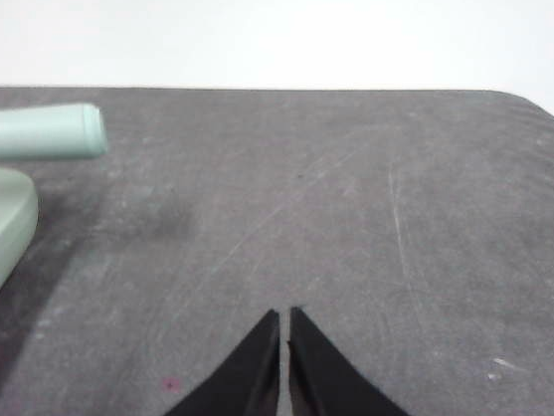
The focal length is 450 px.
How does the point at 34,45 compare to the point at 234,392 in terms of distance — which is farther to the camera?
the point at 34,45

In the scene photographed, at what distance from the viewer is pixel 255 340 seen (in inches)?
3.95

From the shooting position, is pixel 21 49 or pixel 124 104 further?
pixel 21 49

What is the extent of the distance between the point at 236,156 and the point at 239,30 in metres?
0.266

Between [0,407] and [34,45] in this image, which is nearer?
[0,407]

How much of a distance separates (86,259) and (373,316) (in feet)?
0.699

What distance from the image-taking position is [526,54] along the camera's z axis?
694 millimetres

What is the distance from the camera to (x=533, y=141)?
556 millimetres

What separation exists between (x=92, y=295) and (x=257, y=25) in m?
0.494

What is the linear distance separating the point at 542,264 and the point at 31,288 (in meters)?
0.375

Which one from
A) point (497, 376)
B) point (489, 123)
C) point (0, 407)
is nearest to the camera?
point (0, 407)

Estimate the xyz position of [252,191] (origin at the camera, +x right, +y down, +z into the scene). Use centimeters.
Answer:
(-2.4, -1.6, 43.1)

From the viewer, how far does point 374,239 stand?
368 millimetres

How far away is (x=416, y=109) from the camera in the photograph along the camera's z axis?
642mm

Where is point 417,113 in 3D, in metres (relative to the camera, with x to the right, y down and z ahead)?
(0.196, -0.132, 0.630)

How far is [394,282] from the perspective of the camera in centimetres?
32.3

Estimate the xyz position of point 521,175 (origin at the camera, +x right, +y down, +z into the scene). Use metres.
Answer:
(0.259, -0.034, 0.476)

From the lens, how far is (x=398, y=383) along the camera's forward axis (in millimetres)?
249

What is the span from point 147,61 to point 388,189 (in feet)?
1.438

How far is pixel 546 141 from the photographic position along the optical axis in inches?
21.94

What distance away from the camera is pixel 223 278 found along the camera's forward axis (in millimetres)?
322

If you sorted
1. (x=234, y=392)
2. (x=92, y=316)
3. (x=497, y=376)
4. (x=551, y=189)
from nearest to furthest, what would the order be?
1. (x=234, y=392)
2. (x=497, y=376)
3. (x=92, y=316)
4. (x=551, y=189)

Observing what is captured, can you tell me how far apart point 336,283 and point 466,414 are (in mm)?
117
